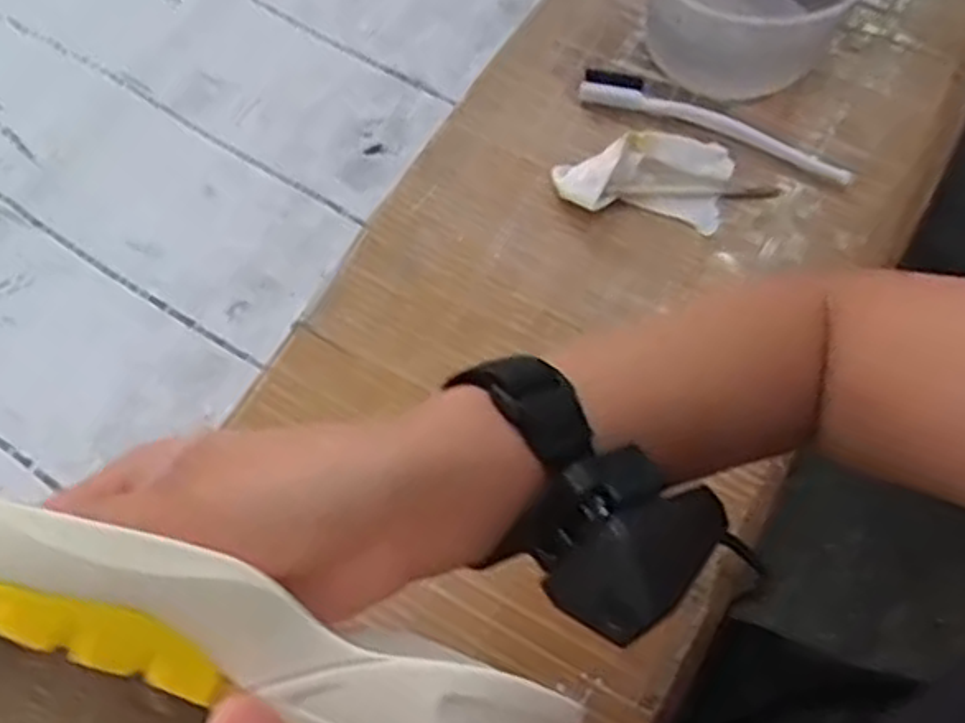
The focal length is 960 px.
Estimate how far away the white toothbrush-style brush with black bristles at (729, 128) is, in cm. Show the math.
Opposite edges: (579, 85), (853, 175)
Actual span ~ 18.0 cm
Apparent span = sqrt((853 - 579)**2 + (175 - 85)**2) = 288 px
Distance = focal length * actual span / apparent span = 960 * 18.0 / 288 = 60.0 cm
